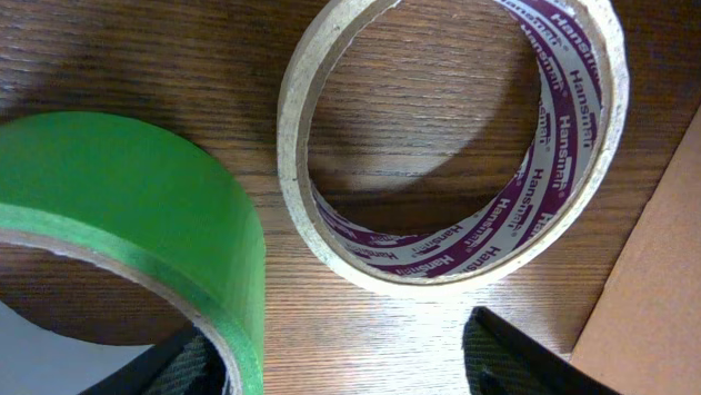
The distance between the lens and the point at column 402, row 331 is 147 mm.
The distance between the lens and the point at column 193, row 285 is 62 mm.
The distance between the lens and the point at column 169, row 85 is 93 mm.
